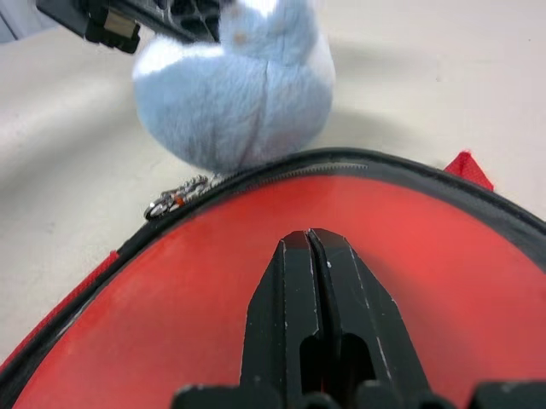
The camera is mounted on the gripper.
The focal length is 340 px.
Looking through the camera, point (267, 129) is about 12.6 centimeters away.
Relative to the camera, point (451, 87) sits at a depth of 19.3 centimeters.
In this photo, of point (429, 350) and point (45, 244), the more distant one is point (45, 244).
